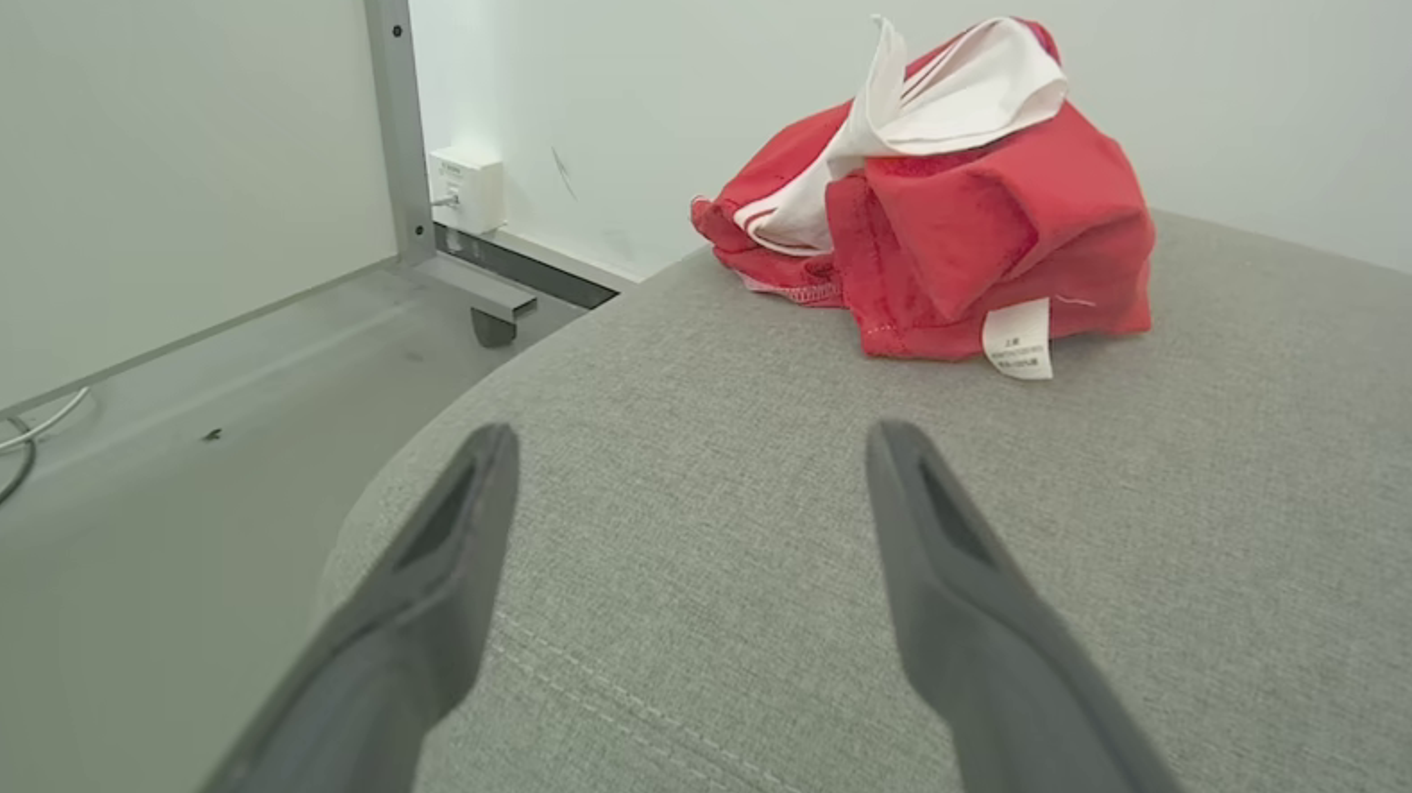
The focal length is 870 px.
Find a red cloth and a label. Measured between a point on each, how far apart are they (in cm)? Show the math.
Red cloth: at (979, 230), depth ≈ 29.0 cm
Label: at (1012, 323), depth ≈ 32.4 cm
Offset in the image plane ≈ 3.6 cm
Depth offset = 32.4 - 29.0 = 3.4 cm
Straight-line distance = sqrt(offset in the image plane^2 + depth offset^2) = sqrt(3.6^2 + 3.4^2) = 5.0 cm
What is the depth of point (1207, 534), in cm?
26.7
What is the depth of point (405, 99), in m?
0.90
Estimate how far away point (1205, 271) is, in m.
0.42
